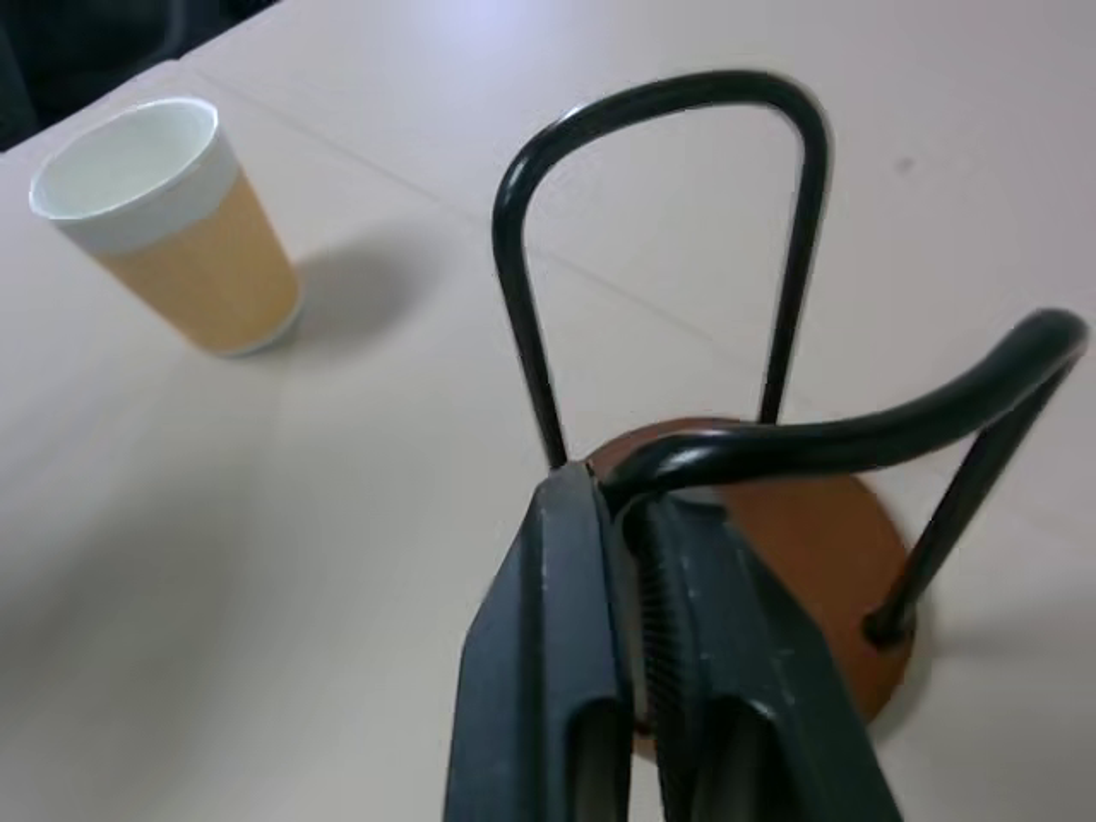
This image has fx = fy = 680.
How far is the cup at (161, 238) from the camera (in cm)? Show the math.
Actual span ~ 10.5 cm
Endpoints: (106, 122), (217, 354)
Apparent span = sqrt((217 - 106)**2 + (354 - 122)**2) = 257 px
Distance = focal length * actual span / apparent span = 680 * 10.5 / 257 = 27.8 cm
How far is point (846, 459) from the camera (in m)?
0.072
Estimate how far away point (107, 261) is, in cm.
25.5
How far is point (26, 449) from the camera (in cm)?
29.2
